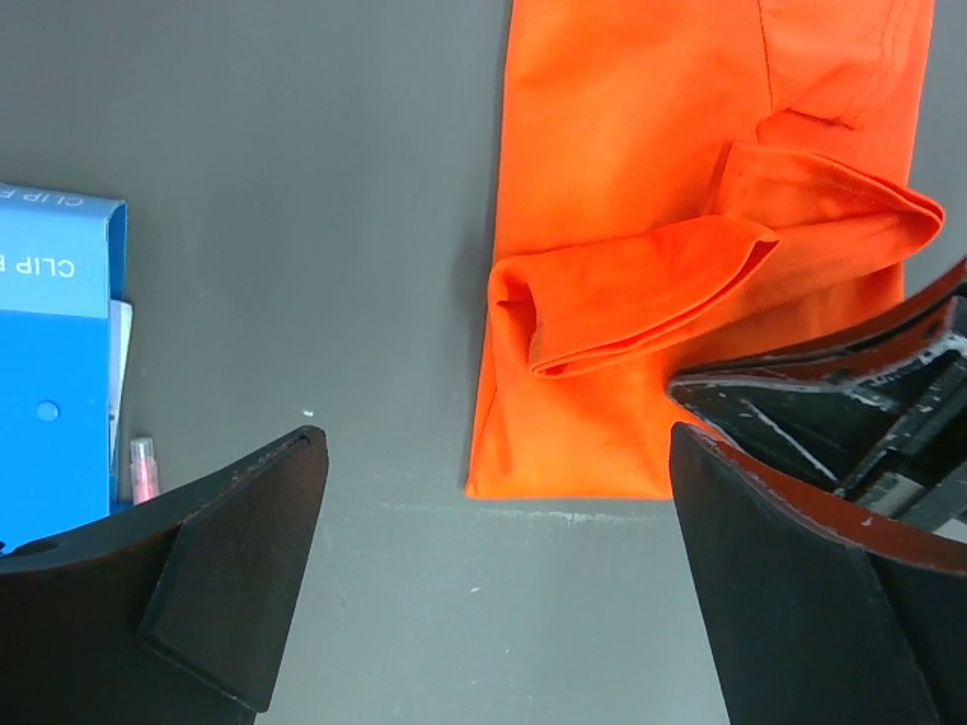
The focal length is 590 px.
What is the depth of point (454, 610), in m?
0.292
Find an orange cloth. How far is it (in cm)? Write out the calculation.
Pixel: (706, 204)
Opposite edges: (496, 249), (919, 249)
Span in the image = 919 - 496 = 423 px
True span ≈ 19.7 cm
Distance from the camera = focal length × true span / span in the image = 590 × 19.7 / 423 = 27.5 cm
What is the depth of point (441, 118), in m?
0.251
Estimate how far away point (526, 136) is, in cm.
25.2
